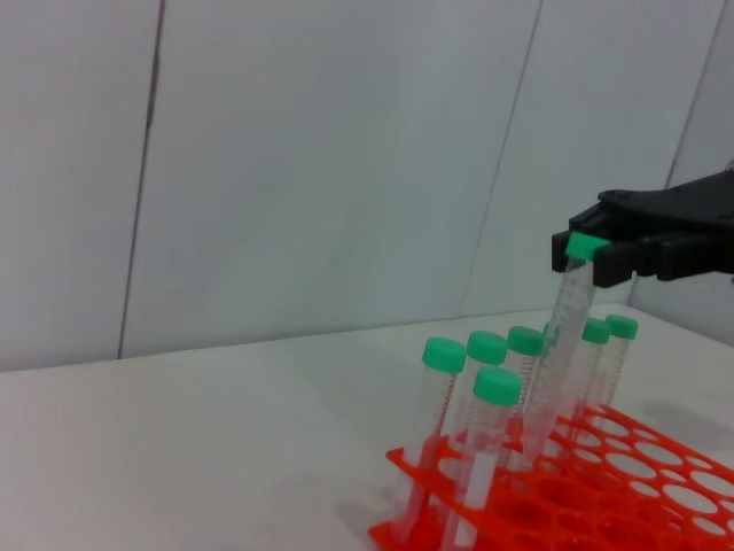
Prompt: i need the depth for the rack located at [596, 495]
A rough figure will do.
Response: Around 14 in.

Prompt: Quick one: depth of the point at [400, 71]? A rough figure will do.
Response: 24 in.

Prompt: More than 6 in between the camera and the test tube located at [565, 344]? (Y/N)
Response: Y.

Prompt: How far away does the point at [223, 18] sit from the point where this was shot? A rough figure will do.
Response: Roughly 19 in from the viewpoint.

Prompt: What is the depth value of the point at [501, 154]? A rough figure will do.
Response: That's 29 in.

